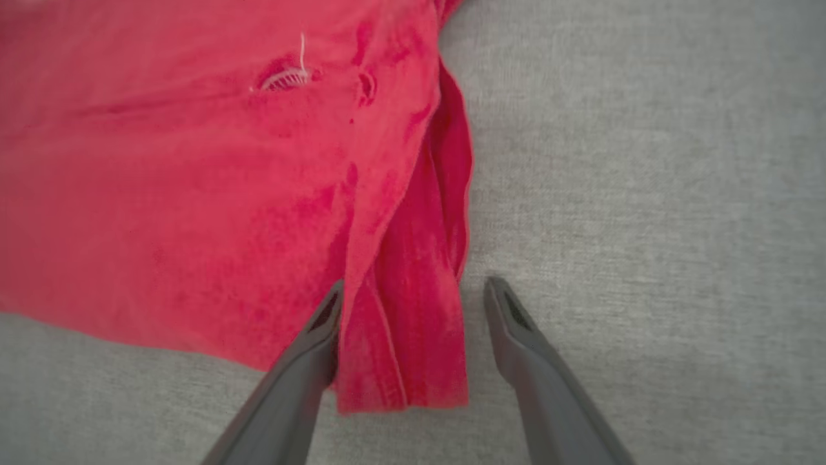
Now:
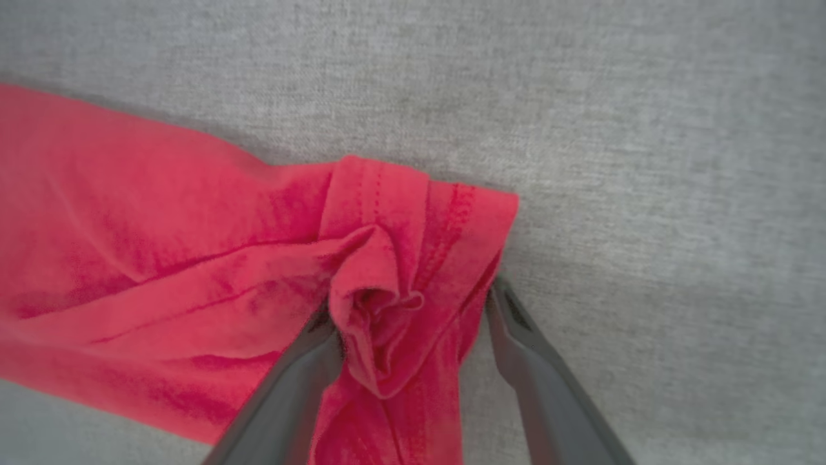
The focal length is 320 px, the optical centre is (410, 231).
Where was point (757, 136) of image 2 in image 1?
[744, 265]
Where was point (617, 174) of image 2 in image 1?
[636, 301]
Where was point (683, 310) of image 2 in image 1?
[718, 424]
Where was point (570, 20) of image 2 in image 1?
[576, 182]
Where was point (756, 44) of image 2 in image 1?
[725, 194]
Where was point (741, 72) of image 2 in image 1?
[718, 215]
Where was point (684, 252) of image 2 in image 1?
[707, 368]
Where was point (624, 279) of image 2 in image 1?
[660, 397]
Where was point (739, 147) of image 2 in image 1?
[731, 275]
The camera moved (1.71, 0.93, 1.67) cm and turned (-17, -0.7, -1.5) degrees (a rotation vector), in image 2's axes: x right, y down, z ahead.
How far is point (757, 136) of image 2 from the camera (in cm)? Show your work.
Same point in image 1: (744, 265)
Lens distortion: too large to triangulate
Depth by eye ~ 7.8 cm
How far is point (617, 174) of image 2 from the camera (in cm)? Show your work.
Same point in image 1: (636, 301)
Lens distortion: small
Without the rotation = (636, 301) rotated by (17, 0.7, 1.5) degrees = (636, 211)
Parallax in y = 211 - 174 = 37 px
Pixels from centre = 211 - 231 = -20 px
Depth = (focal length * move down - pixels from centre * move ahead) / parallax = (320 * 0.93 - (-20) * 1.67) / 37 = (297.6 - (-33.4)) / 37 = 331 / 37 = 8.9 cm
